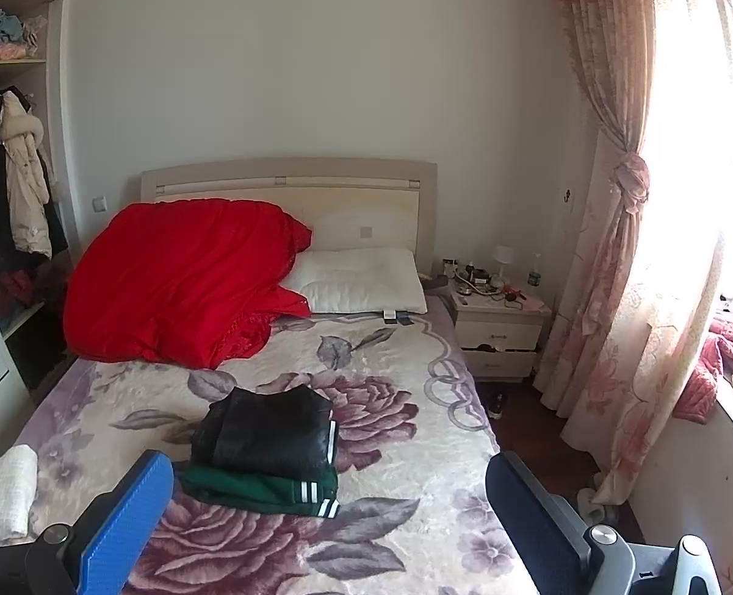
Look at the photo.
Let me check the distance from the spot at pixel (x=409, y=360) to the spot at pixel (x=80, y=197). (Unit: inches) roughly 83.5 in
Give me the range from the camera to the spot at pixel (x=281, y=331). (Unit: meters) roughly 1.487 m
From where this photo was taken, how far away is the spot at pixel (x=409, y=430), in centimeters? roughly 104.8 cm
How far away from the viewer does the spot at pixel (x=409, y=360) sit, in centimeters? roughly 137.8 cm
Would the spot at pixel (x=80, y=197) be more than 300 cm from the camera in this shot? nope
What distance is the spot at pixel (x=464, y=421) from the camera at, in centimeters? roughly 108.4 cm
